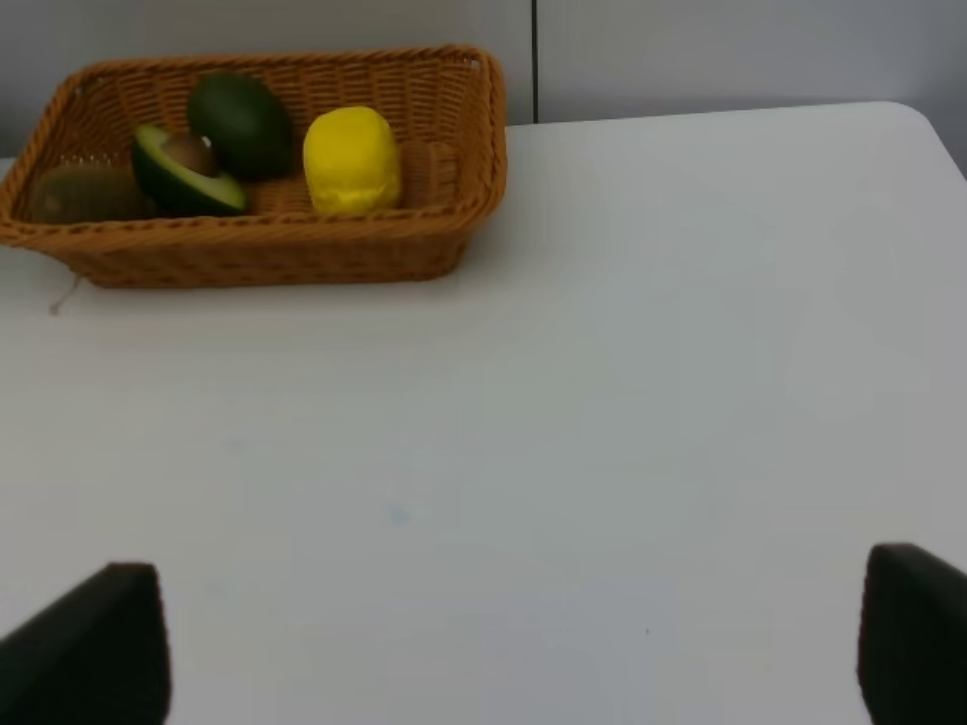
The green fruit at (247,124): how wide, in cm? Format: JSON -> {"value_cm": 5.5}
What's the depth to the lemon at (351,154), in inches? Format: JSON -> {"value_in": 21.2}
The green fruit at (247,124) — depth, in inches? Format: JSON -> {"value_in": 23.1}
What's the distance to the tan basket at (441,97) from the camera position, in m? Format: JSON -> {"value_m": 0.641}
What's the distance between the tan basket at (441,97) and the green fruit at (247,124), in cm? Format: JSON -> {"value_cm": 13.8}
